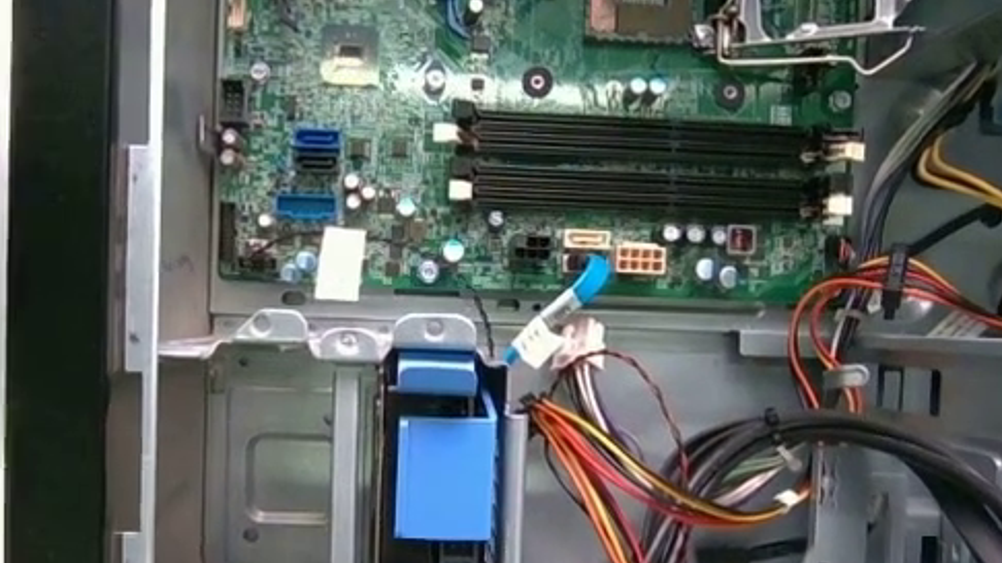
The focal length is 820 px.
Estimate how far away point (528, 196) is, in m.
0.31
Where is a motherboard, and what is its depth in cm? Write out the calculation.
Location: (473, 69)
Edges: (221, 56), (854, 75)
Span in the image = √((854 - 221)² + (75 - 56)²) = 633 px
Physical span ≈ 24.3 cm
Distance = focal length · physical span / span in the image = 820 · 24.3 / 633 = 31.5 cm
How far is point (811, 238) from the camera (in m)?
0.32
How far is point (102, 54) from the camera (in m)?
0.15
